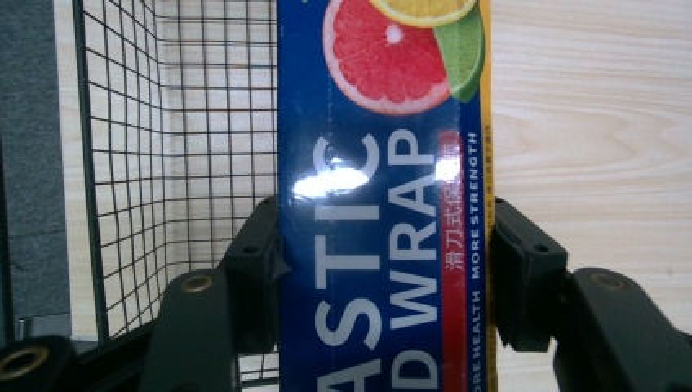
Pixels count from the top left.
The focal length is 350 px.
Input: What's the range from the camera to the plastic wrap box located at (384, 203)?
(1) 4.7 centimeters (2) 6.7 centimeters
Output: 2
Input: what is distance of pixel (332, 59) to the camera
(1) 3.9 centimeters (2) 6.9 centimeters
Output: 2
Input: Depth check: which is nearer the camera, pixel (216, 206) or pixel (594, 252)?
(1) pixel (216, 206) (2) pixel (594, 252)
Output: 1
Input: Report the depth value at pixel (508, 61).
(1) 15.8 centimeters (2) 22.7 centimeters
Output: 2
Input: What's the camera depth reading for pixel (183, 190)?
(1) 10.5 centimeters (2) 20.7 centimeters (3) 5.4 centimeters
Output: 2
Input: what depth is pixel (337, 329) at
(1) 6.7 centimeters (2) 2.4 centimeters (3) 4.0 centimeters (4) 11.3 centimeters
Output: 1
